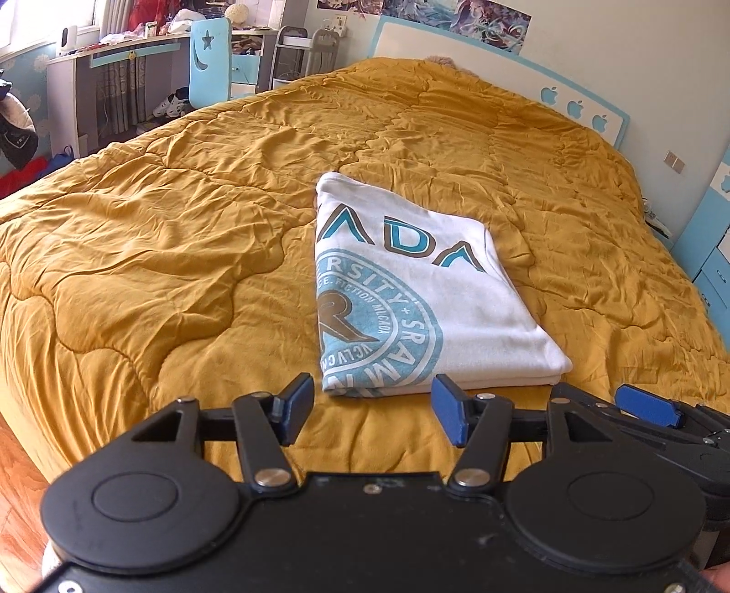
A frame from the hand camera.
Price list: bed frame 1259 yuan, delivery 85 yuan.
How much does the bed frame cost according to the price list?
1259 yuan
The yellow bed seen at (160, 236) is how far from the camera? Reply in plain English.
33 cm or so.
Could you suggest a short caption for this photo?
A quiet bedroom seen by a robot
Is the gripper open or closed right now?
The gripper is open, with a wide gap between its fingers.
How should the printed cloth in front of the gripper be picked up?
Pinch a corner and lift gently
